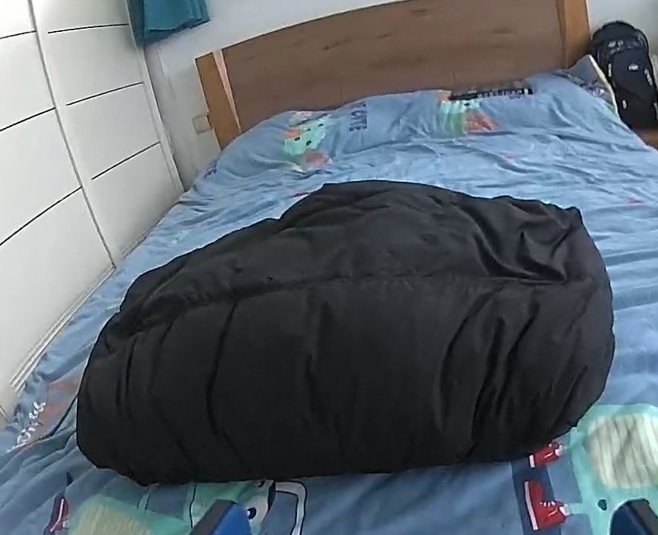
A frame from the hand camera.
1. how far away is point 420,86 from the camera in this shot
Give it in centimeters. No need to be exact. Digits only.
175
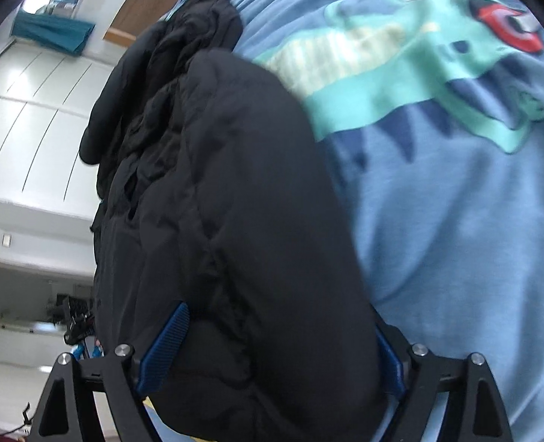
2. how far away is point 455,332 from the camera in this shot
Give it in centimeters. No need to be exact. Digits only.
6
